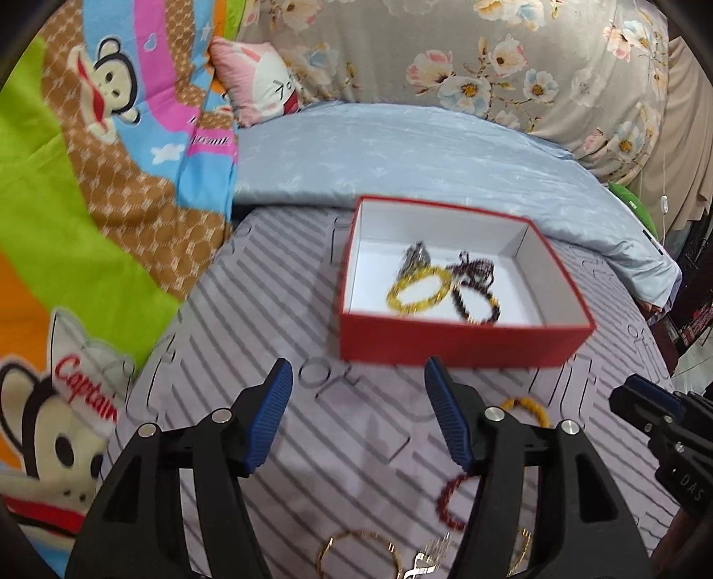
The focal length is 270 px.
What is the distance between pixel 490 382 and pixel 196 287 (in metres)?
0.312

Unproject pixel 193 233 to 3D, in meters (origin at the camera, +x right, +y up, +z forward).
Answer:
(-0.237, 0.081, 0.340)

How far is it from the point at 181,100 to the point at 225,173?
0.285 m

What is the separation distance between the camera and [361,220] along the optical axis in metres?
0.325

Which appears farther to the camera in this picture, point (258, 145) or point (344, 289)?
point (258, 145)

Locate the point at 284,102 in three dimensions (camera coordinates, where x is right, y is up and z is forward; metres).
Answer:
(-0.247, 0.636, 0.753)

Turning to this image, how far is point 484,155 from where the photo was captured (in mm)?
599

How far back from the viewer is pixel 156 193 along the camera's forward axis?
28.3cm

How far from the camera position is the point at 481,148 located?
654 millimetres

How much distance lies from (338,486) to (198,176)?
0.449 metres

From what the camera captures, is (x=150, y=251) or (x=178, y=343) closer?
(x=178, y=343)

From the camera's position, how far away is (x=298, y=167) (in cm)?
42.7

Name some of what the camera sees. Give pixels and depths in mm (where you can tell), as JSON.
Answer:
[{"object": "red box", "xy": [464, 343], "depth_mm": 189}, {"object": "watch", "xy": [415, 257], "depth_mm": 307}, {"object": "pale blue quilt", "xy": [401, 161], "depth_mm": 478}, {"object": "yellow bead bracelet", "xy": [419, 291]}, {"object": "cartoon monkey blanket", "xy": [89, 201]}, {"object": "dark red bead bracelet", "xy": [444, 502]}]

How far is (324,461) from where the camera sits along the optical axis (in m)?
0.163

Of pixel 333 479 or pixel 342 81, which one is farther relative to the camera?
pixel 342 81

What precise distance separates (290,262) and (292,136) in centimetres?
44.6

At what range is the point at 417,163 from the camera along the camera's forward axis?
1.560 ft

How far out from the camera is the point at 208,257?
0.341m
